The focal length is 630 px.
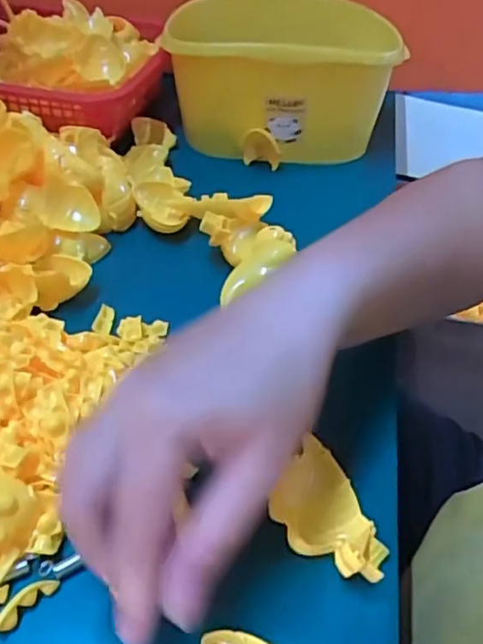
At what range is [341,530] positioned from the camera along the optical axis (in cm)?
29.7

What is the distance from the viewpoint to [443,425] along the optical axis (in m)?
0.555

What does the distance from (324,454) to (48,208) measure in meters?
0.253

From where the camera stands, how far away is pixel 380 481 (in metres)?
0.325

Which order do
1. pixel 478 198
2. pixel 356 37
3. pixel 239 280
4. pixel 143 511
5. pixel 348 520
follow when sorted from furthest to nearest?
pixel 356 37 → pixel 239 280 → pixel 478 198 → pixel 348 520 → pixel 143 511

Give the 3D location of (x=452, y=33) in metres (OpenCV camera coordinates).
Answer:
(0.196, -0.267, 0.574)

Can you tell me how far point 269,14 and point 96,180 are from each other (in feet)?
1.051

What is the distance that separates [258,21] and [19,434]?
1.734ft

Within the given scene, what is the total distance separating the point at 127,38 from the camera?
1.866 feet

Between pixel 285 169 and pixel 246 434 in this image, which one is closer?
pixel 246 434

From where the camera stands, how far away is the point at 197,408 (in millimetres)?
223

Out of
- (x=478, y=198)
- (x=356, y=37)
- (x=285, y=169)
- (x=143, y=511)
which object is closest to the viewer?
(x=143, y=511)

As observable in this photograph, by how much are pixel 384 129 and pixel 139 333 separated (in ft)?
1.149

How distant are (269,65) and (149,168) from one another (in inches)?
4.99

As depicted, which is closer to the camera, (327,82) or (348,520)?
(348,520)

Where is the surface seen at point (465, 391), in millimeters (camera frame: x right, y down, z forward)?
(329, 101, 916)

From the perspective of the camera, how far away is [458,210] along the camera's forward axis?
1.135ft

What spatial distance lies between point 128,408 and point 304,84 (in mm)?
376

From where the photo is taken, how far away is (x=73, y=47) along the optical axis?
54.2 centimetres

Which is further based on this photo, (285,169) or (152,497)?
(285,169)

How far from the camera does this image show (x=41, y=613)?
27.0cm

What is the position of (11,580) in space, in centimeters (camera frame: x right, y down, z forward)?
(-10.1, 11.3, 27.6)

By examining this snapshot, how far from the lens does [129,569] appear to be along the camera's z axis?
22.3cm
